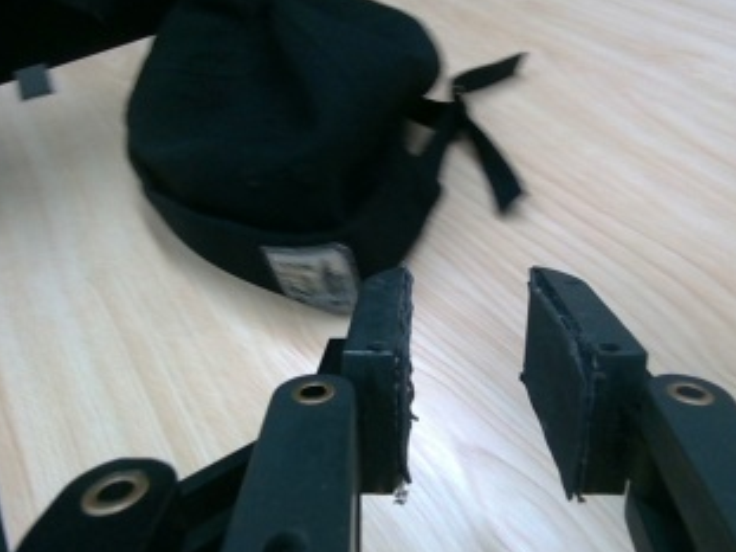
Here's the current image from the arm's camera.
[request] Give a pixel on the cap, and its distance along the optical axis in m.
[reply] <280, 110>, 0.200 m
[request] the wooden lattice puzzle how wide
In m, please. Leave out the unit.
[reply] no wooden lattice puzzle visible
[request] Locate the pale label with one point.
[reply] <311, 276>
